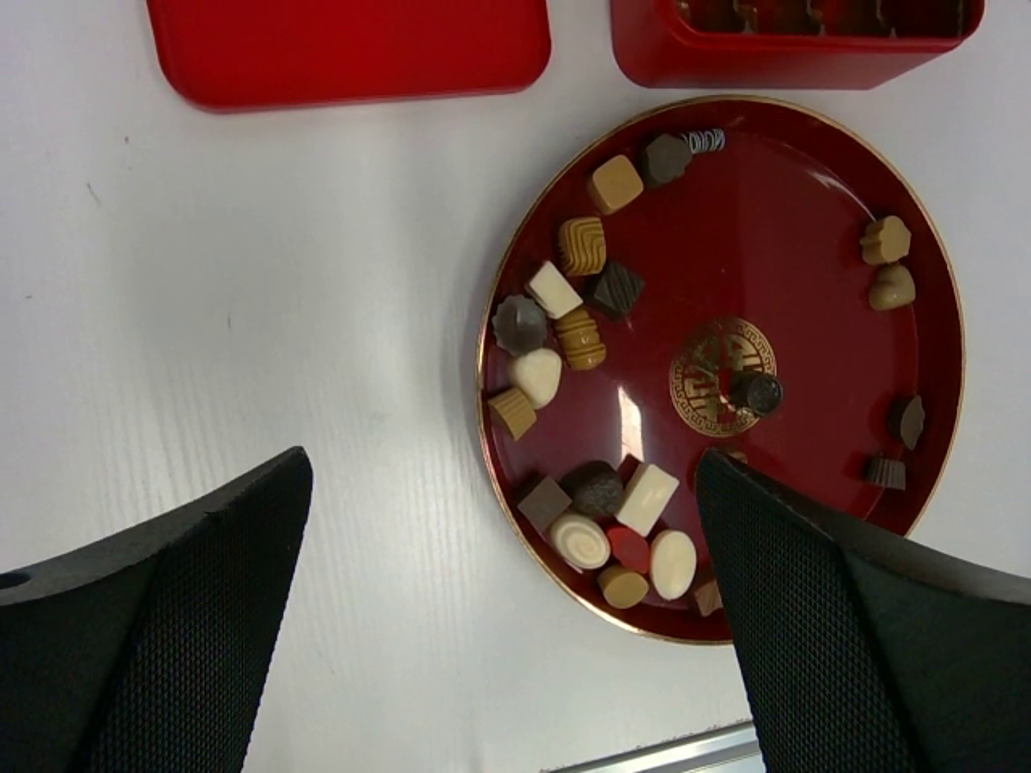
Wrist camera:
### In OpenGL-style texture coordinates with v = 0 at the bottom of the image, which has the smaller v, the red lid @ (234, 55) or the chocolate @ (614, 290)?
The chocolate

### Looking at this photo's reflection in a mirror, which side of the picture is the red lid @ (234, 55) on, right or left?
Right

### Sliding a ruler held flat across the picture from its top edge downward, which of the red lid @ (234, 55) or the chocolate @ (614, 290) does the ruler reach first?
The red lid

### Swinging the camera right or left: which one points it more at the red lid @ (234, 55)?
Left

